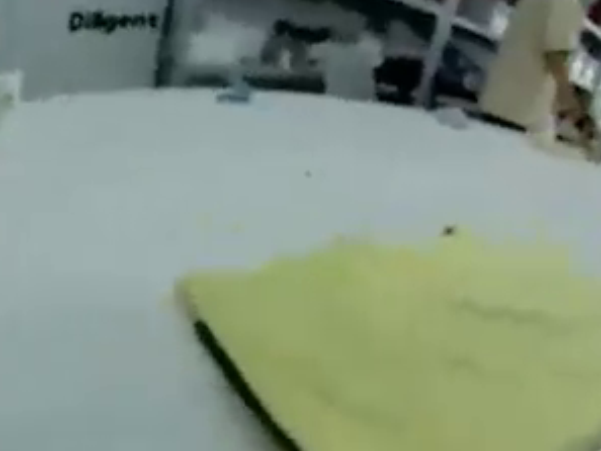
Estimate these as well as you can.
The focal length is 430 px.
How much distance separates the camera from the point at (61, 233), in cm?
Close to 31.0 cm.
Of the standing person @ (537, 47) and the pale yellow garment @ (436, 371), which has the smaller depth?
The pale yellow garment is the nearer one.
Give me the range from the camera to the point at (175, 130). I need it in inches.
About 23.8 in from the camera.
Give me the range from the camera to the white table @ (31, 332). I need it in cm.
It's roughly 21.0 cm from the lens.
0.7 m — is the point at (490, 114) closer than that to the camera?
No
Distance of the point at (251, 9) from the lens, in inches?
It's about 97.4 in away.
